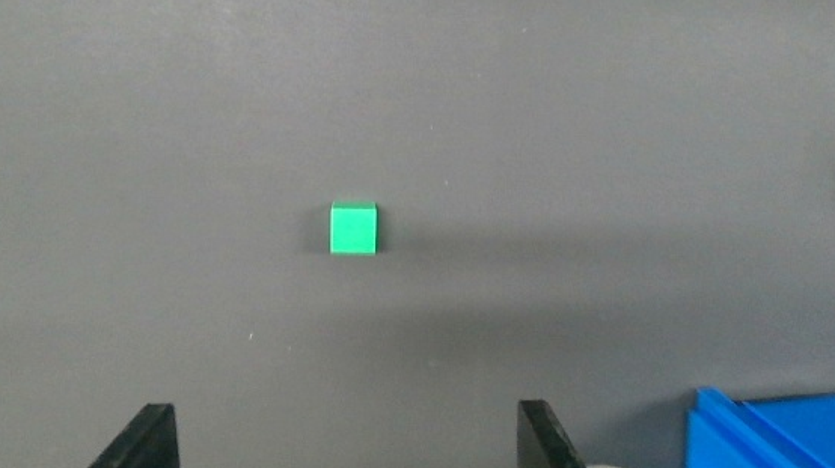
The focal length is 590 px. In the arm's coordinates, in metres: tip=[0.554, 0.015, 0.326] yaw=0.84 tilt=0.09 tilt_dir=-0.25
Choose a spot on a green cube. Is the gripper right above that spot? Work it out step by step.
Green cube: at (353, 217)
Where the gripper would land: (356, 235)
Gap right in the image: about -0.002 m
Gap up in the image: about 0.014 m
Image right, in the arm's axes = (cos(yaw), sin(yaw)) = (cos(0.84), sin(0.84)) = (0.667, 0.745)
Image up, in the arm's axes = (-sin(yaw), cos(yaw)) = (-0.745, 0.667)
Move = gap right * image right + gap up * image up = -0.002 * (0.667, 0.745) + 0.014 * (-0.745, 0.667) = (-0.012, 0.008) m
Target = tip + move = (0.554, 0.015) + (-0.012, 0.008) = (0.542, 0.023) m
Distance to move = sqrt((-0.012)^2 + 0.008^2) = 0.014 m
Lined up (within 0.02 m)? 0.014 < 0.02, so yes
